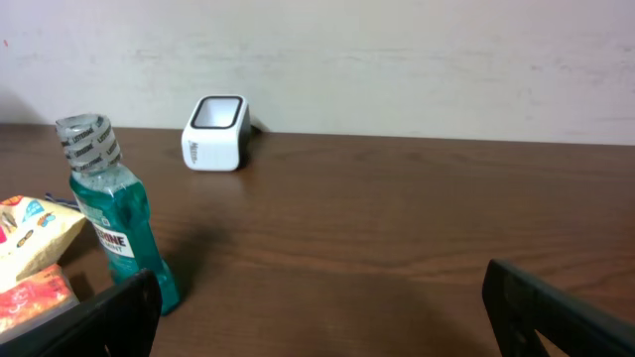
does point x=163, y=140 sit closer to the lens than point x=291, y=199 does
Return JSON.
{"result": false}
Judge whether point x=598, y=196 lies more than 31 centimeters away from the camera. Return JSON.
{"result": true}
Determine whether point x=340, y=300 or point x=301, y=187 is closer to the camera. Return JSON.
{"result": "point x=340, y=300"}
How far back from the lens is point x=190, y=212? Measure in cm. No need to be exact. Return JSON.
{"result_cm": 41}
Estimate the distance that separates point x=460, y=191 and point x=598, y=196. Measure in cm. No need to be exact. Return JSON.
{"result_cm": 17}
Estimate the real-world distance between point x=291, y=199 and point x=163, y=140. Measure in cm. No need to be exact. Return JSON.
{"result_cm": 33}
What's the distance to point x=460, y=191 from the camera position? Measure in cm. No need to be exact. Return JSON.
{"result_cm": 43}
